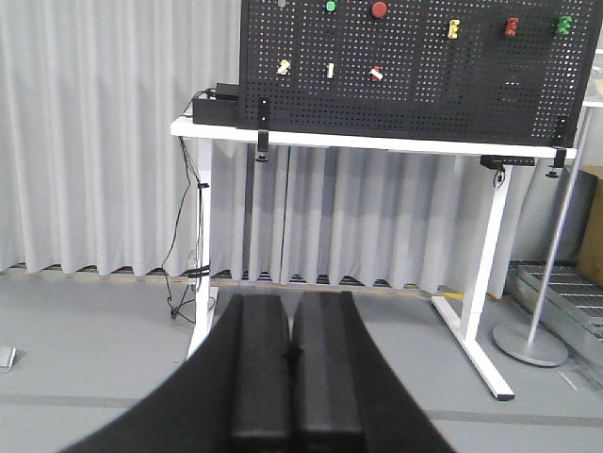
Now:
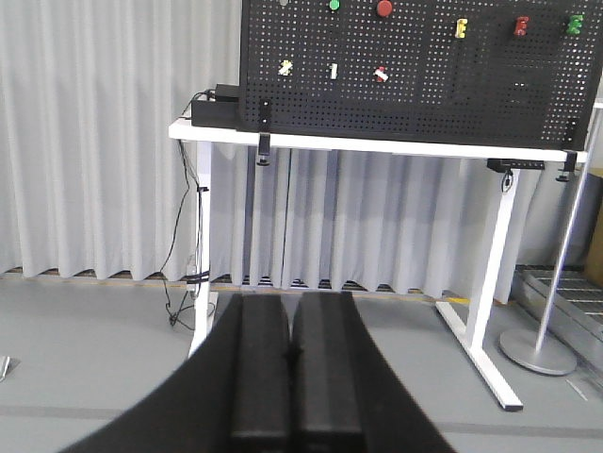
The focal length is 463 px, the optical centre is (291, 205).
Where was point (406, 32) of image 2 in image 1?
[400, 33]
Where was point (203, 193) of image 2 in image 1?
[203, 190]
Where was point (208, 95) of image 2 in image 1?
[209, 94]
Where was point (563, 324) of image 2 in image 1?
[555, 317]
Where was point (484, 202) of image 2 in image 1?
[479, 199]
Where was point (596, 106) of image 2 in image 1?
[586, 104]
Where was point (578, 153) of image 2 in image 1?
[568, 150]
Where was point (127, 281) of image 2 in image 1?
[129, 277]
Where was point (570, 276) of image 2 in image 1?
[563, 271]
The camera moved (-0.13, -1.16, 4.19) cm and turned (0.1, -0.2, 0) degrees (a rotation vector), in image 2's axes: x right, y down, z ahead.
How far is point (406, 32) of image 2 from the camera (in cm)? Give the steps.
Same point in image 1: (400, 33)
Lens distortion: small
Without the rotation = (400, 33) rotated by (-0.1, 0.2, 0) degrees = (402, 34)
Disparity in x = 402 − 406 = -4 px, too small to triangulate
Depth ≈ 120.3 cm
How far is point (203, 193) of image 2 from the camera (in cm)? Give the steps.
Same point in image 1: (203, 190)
Lens distortion: small
Without the rotation = (203, 190) rotated by (-0.1, 0.2, 0) degrees = (205, 191)
Disparity in x = 205 − 203 = 2 px, too small to triangulate
Depth ≈ 154.3 cm
